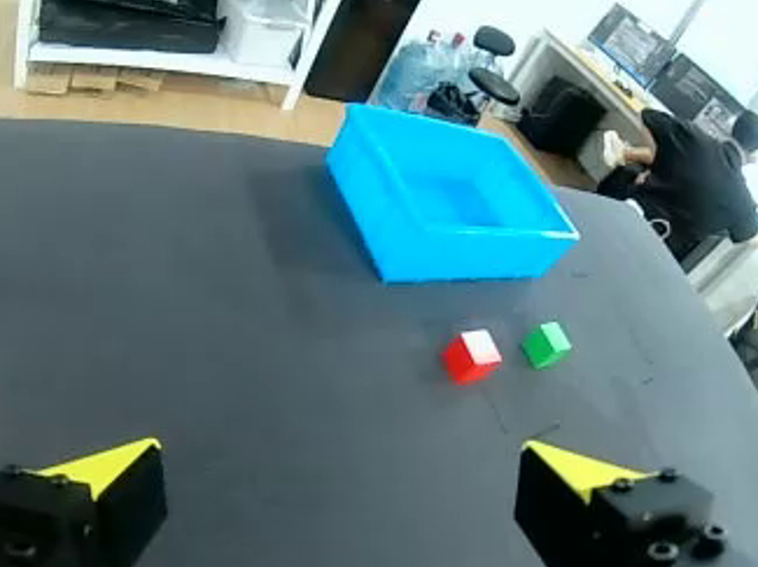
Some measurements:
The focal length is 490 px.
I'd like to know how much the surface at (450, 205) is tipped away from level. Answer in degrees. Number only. 1
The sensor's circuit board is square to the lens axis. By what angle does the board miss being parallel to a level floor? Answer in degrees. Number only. 50
